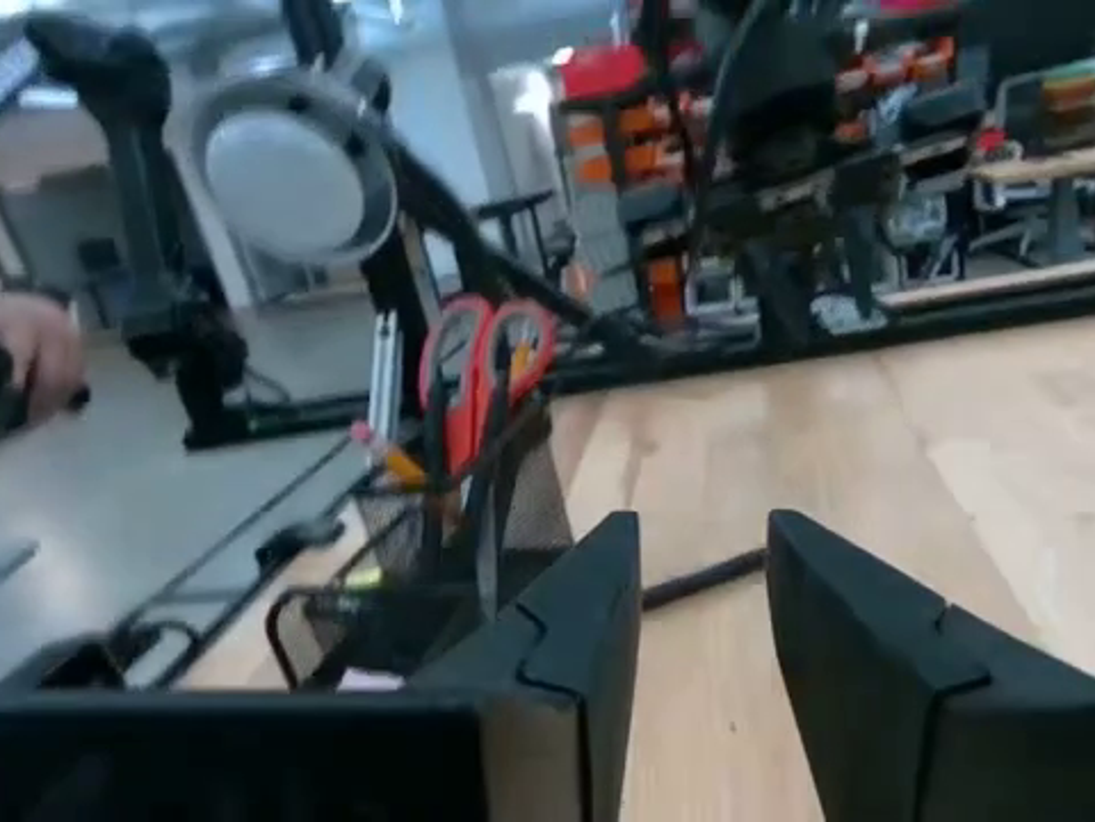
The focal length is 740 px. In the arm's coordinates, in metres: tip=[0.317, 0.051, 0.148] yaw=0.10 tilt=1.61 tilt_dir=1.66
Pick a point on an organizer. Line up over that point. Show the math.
Organizer: pixel (409, 603)
Where the gripper would land: below the picture
Offset right in the picture ≈ -0.132 m
Offset up in the picture ≈ 0.186 m
Picture right, in the arm's axes = (cos(yaw), sin(yaw)) = (cos(0.10), sin(0.10)) = (0.995, 0.100)
Picture up, in the arm's axes = (-sin(yaw), cos(yaw)) = (-0.100, 0.995)
Move = offset right × picture right + offset up × picture up = -0.132 × (0.995, 0.100) + 0.186 × (-0.100, 0.995) = (-0.150, 0.172) m
New position = tip + move = (0.317, 0.051) + (-0.150, 0.172) = (0.167, 0.223) m
Distance to move = √((-0.150)² + 0.172²) = 0.228 m
Lined up before moving (within 0.02 m)? 0.228 ≥ 0.02, so no
